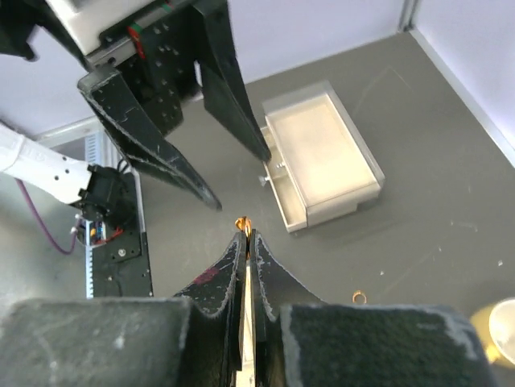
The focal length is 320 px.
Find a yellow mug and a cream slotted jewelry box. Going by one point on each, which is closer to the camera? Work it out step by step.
Yellow mug: pixel (492, 322), depth ~ 39.0 cm
Cream slotted jewelry box: pixel (323, 168), depth ~ 58.2 cm
Depths: 39.0 < 58.2
Closer: yellow mug
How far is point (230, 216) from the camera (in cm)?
62.3
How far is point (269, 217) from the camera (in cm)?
60.8
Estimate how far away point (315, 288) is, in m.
0.539
